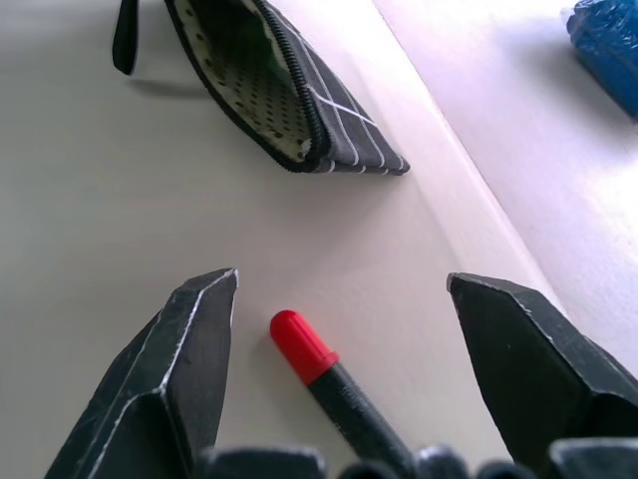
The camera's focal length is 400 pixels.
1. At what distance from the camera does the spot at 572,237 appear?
I'd estimate 10.2 inches.
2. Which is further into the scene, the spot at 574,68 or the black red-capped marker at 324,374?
My answer is the spot at 574,68.
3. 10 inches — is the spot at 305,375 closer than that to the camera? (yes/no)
Yes
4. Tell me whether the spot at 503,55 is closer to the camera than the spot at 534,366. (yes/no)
No
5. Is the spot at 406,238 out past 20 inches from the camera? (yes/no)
No
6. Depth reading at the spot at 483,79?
That's 12.7 inches.
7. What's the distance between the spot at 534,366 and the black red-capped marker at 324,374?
Around 4.4 inches.
